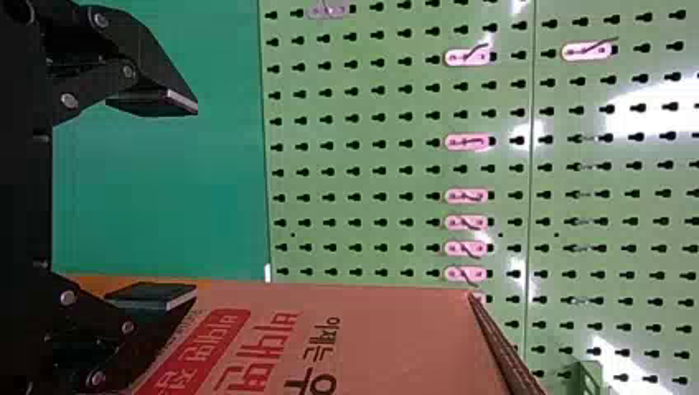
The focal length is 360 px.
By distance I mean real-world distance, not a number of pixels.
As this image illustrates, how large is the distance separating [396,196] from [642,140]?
15.14 inches

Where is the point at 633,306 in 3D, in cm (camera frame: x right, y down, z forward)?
(47.3, 17.8, 58.4)

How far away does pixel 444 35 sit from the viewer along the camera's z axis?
0.565 meters

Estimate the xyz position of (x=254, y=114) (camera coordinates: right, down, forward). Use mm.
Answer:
(-166, -152, 630)

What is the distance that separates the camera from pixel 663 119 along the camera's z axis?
1.732ft

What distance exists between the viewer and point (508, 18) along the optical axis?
21.51 inches

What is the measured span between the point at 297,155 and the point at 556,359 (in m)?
0.573

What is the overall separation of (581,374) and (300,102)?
66.3cm

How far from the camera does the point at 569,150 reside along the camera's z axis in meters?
0.561

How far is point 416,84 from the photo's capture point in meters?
0.586

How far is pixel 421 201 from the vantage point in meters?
0.615

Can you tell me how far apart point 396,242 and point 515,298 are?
225 millimetres

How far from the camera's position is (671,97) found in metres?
0.525

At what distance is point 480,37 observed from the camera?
1.818ft

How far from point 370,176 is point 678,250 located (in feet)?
1.651

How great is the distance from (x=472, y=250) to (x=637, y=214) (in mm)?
260

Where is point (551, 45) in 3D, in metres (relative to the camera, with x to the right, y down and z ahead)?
(0.312, -0.238, 0.543)

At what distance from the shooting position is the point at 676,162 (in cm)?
53.7
